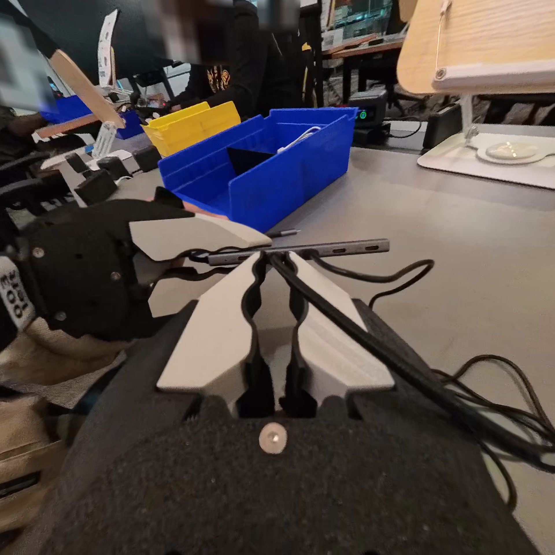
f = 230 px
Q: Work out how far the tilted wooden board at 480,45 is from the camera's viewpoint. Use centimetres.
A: About 28.7 cm from the camera.
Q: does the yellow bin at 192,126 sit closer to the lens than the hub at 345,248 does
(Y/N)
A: N.
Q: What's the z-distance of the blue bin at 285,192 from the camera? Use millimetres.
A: 356 mm.
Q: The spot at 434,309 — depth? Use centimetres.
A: It's about 22.4 cm away.
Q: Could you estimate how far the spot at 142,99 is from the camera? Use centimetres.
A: About 104.7 cm from the camera.
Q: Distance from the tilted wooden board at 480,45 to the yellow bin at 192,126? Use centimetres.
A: Looks like 74.9 cm.
